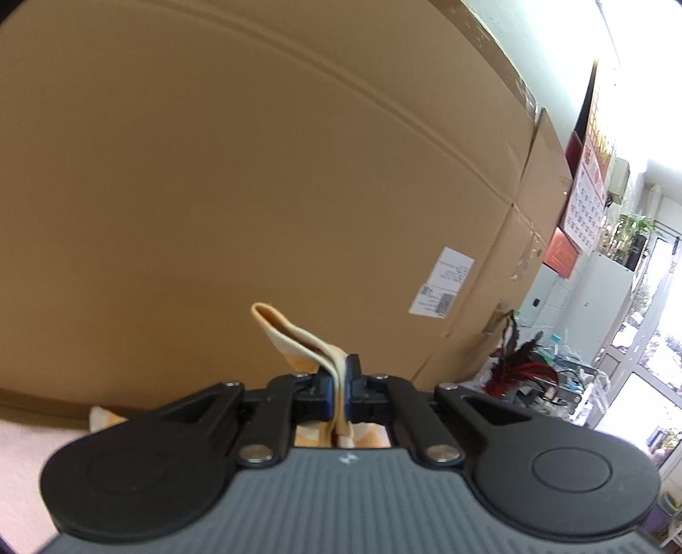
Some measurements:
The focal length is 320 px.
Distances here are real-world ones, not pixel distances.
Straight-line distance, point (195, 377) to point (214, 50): 27cm.
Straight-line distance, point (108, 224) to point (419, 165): 26cm.
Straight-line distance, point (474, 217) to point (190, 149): 31cm.
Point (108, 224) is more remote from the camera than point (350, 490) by 11cm.
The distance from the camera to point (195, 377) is 26cm.
